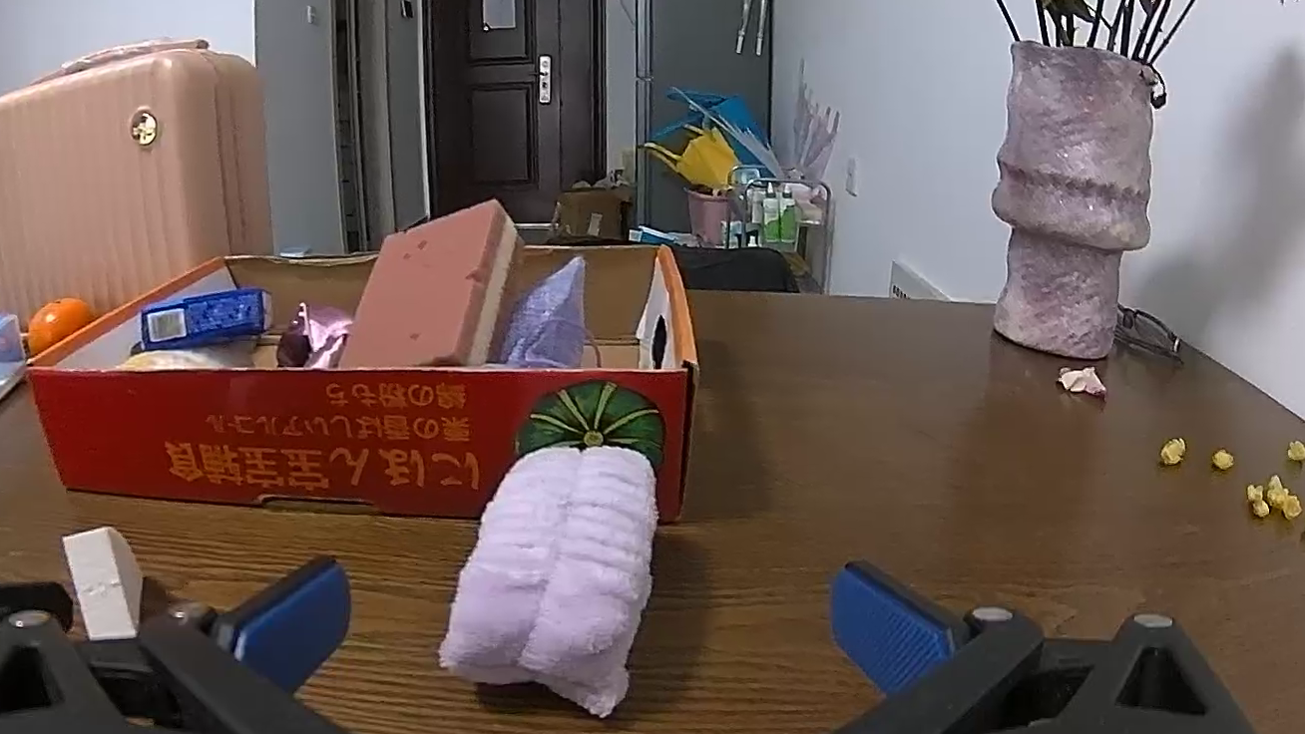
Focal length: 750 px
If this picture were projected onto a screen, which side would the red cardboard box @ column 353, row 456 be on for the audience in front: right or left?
Left.
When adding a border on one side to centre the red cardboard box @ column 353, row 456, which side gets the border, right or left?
Left.
